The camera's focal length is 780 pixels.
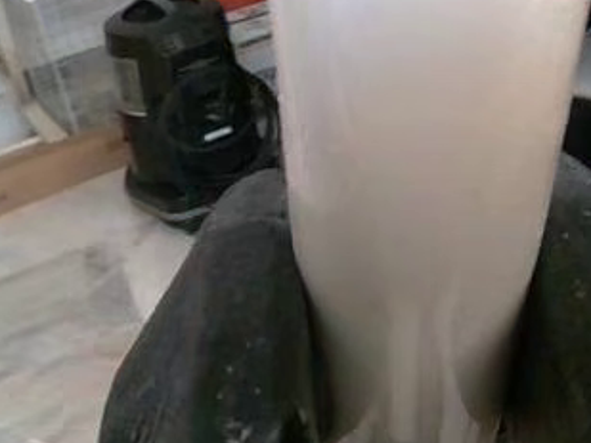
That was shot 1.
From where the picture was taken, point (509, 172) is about 2 inches away.
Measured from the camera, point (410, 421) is 3 inches away.
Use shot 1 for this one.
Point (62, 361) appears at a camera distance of 50 inches.
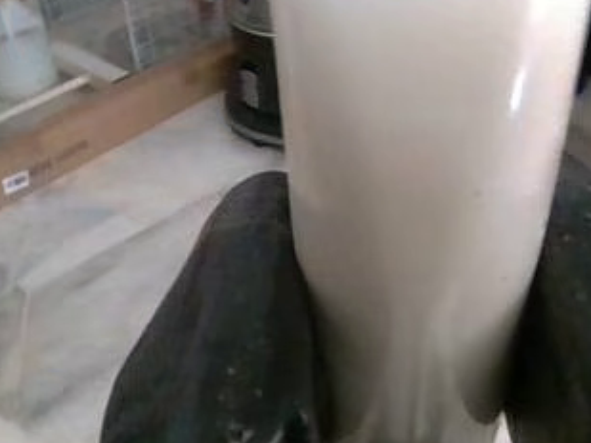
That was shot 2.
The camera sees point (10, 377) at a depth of 42 inches.
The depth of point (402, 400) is 3 inches.
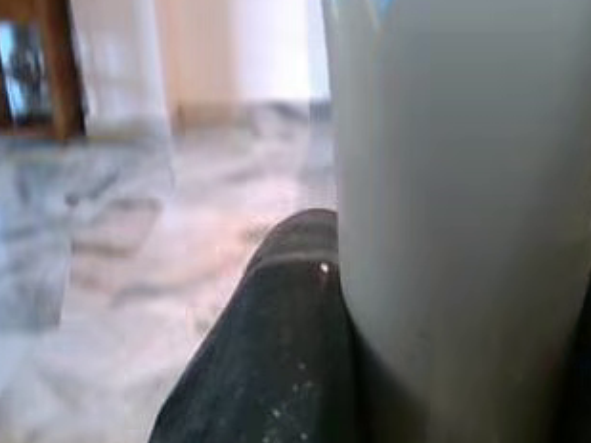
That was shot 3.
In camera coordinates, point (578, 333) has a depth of 3 inches.
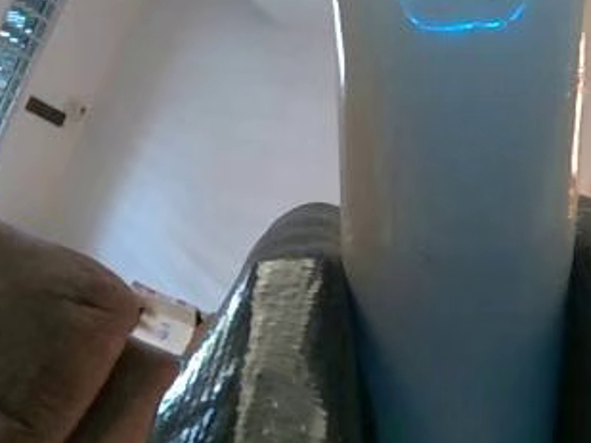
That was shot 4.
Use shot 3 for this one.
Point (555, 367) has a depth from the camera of 3 inches.
